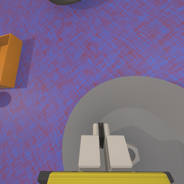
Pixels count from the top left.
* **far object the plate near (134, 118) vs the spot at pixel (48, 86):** the spot at pixel (48, 86)
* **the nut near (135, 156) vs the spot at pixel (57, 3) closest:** the nut near (135, 156)
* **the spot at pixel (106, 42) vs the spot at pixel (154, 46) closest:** the spot at pixel (154, 46)
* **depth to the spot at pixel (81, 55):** 16.7 centimeters
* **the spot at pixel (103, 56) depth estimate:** 15.5 centimeters
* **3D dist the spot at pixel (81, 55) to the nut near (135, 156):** 15.6 centimeters
